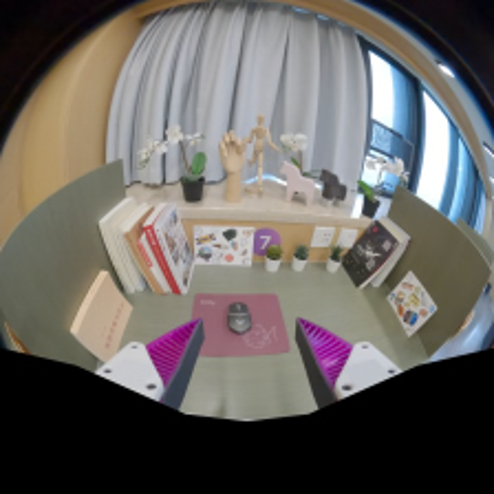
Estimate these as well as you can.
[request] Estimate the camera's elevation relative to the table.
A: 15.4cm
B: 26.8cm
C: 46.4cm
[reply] C
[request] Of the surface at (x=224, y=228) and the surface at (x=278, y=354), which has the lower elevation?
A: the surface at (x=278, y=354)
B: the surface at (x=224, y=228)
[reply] A
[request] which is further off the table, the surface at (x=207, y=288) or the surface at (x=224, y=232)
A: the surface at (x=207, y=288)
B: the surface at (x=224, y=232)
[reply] B
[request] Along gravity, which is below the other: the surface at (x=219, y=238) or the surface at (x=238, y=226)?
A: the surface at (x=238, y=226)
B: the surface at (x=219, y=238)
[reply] B
